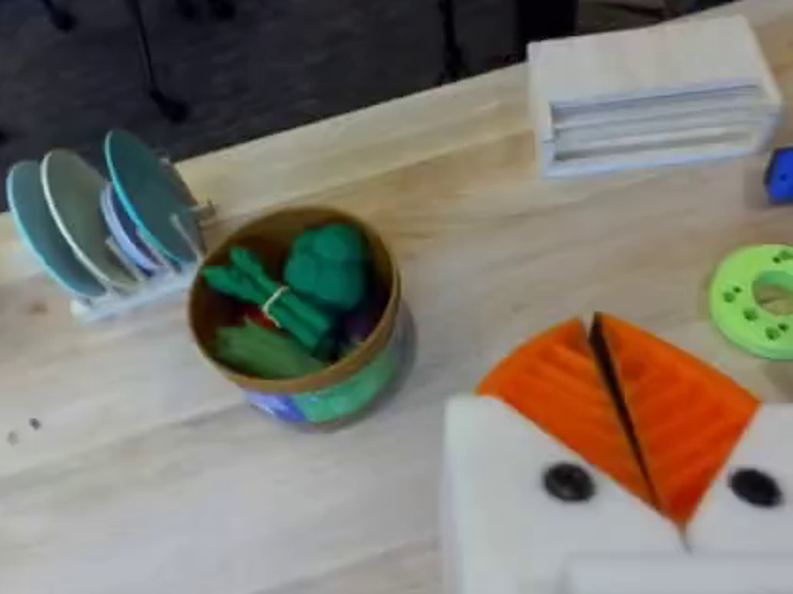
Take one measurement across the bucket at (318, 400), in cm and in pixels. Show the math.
Physical span ~ 15.2 cm
Opposite edges: (231, 236), (386, 391)
Span in pixels = sqrt((386 - 231)**2 + (391 - 236)**2) = 219 px
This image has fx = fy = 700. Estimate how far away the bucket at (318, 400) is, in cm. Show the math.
Distance from the camera = focal length * physical span / span in pixels = 700 * 15.2 / 219 = 48.6 cm
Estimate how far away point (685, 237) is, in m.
0.546
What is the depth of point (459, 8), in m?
2.122
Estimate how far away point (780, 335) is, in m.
0.473
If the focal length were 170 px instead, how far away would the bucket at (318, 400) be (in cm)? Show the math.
Distance from the camera = focal length * physical span / span in pixels = 170 * 15.2 / 219 = 11.8 cm
